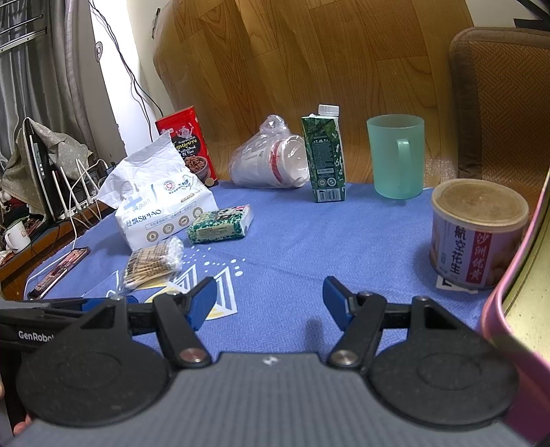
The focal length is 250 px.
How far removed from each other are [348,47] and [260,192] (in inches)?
11.46

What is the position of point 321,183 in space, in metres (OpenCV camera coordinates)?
(0.071, -0.051, 0.334)

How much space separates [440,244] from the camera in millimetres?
154

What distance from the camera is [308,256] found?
23.3 cm

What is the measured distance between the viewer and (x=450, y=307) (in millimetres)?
129

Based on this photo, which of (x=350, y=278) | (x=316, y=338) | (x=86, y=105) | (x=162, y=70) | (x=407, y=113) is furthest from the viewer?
(x=86, y=105)

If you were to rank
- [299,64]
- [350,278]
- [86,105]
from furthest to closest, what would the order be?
[86,105], [299,64], [350,278]

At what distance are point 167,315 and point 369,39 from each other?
0.426 metres

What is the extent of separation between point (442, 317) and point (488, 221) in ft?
0.328

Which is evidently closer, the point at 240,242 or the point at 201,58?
the point at 240,242

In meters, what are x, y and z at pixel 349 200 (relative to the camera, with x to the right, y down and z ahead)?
(0.107, -0.028, 0.325)

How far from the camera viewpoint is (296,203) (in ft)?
1.179

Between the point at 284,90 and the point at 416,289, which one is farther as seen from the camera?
the point at 284,90

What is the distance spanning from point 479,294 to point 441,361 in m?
0.129

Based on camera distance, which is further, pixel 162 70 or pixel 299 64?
pixel 162 70

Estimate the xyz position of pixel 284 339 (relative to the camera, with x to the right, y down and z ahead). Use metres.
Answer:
(0.011, 0.077, 0.156)

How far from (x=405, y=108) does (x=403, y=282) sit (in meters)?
0.293

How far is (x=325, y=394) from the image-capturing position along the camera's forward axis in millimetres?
45

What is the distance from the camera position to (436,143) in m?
0.317

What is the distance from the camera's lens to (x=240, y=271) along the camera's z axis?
0.781ft

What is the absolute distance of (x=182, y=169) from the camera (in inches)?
15.36

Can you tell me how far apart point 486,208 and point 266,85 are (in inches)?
17.75

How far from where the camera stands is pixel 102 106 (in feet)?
2.262
